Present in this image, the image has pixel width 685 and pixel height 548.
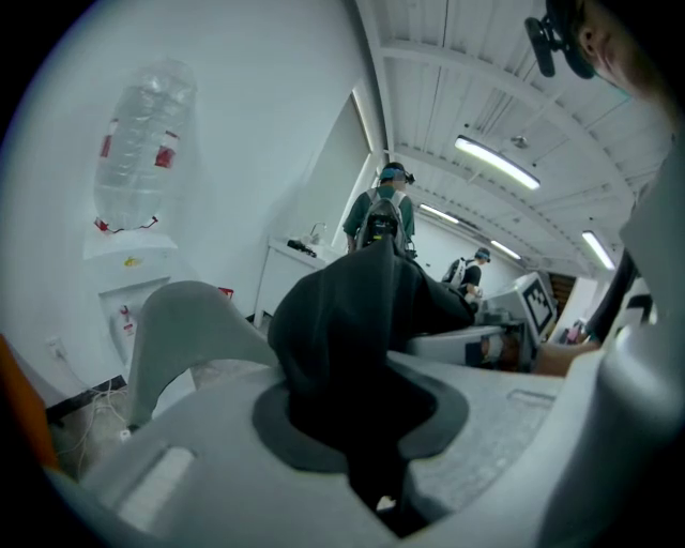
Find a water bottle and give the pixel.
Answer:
[139, 145]

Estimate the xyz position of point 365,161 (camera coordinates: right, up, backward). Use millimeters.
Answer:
(360, 2176, -2762)

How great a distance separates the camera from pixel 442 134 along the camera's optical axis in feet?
6.10

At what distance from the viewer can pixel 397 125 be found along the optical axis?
2148 mm

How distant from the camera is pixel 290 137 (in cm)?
89.5

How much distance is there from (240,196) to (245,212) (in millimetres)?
112

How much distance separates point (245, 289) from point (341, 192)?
6.736 feet

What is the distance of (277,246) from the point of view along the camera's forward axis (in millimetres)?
1203

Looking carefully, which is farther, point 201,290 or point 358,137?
point 358,137

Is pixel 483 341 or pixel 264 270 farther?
pixel 264 270

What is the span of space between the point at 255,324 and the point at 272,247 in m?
0.75

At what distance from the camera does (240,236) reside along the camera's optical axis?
925 millimetres

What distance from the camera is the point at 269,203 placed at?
1.04 metres

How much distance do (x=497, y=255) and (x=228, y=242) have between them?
6.45 meters

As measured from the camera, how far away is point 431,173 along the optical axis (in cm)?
312.1

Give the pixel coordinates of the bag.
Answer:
[360, 310]

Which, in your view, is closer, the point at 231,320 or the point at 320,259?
the point at 231,320

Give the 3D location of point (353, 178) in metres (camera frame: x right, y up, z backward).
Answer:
(0.120, 1.679, -2.617)

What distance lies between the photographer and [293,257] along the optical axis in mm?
1200
